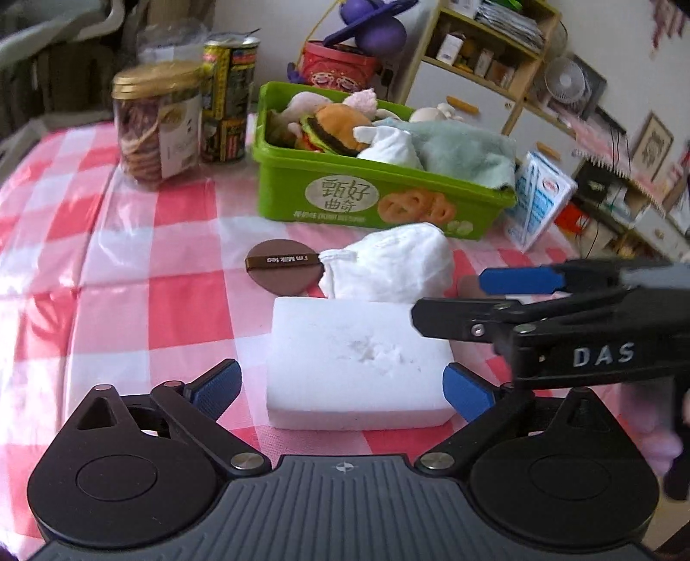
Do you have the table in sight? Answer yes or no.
yes
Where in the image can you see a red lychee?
The camera can't see the red lychee from here.
